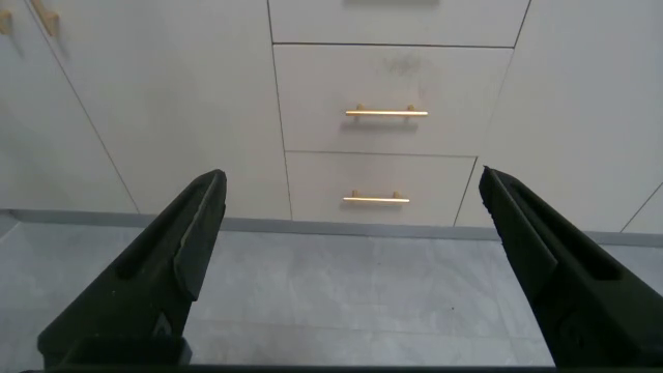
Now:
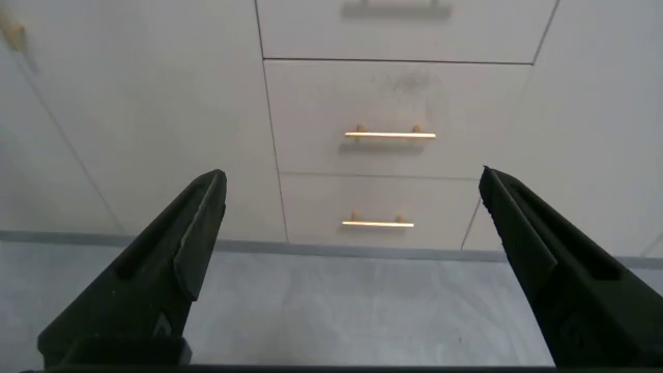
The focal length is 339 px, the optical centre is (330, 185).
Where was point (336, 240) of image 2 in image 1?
[337, 219]
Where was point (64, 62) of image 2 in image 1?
[93, 47]
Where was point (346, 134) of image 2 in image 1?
[347, 112]
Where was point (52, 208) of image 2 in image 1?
[72, 188]
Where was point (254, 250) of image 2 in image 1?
[260, 228]
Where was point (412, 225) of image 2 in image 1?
[408, 200]
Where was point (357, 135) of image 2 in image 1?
[357, 113]
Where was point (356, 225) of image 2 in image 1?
[356, 200]
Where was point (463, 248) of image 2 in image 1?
[456, 223]
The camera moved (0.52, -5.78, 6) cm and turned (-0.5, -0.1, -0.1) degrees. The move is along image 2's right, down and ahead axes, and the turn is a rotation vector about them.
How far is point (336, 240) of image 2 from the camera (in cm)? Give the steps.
In image 1: (337, 219)
Lens distortion: small
With the camera's turn undone = (337, 219) rotated by (0.5, 0.1, 0.1) degrees = (338, 216)
Shift in y = 216 − 240 = -24 px
Pixels from centre = 216 − 185 = 31 px
Depth = (focal length × move down − pixels from centre × move ahead) / shift = (339 × (-5.78) − 31 × 6) / (-24) = (-1959.42 − 186) / (-24) = -2145.42 / (-24) = 89.4 cm
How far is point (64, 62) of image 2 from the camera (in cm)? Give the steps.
In image 1: (93, 47)
Lens distortion: small
With the camera's turn undone = (93, 47) rotated by (0.5, 0.1, 0.1) degrees = (93, 43)
Shift in x = 93 − 64 = 29 px
Pixels from centre = 93 − 330 = -237 px
Depth = (focal length × move right − pixels from centre × move ahead) / shift = (339 × 0.52 − (-237) × 6) / 29 = (176.28 − (-1422)) / 29 = 1598.28 / 29 = 55.1 cm
